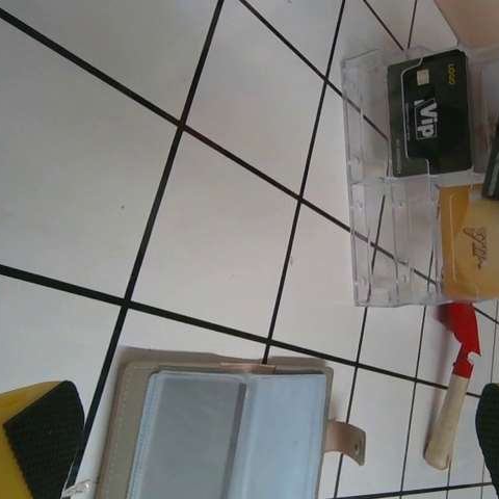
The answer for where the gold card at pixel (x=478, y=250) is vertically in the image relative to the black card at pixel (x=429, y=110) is down.
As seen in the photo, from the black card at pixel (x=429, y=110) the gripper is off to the left.
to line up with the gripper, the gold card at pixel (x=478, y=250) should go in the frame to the left.
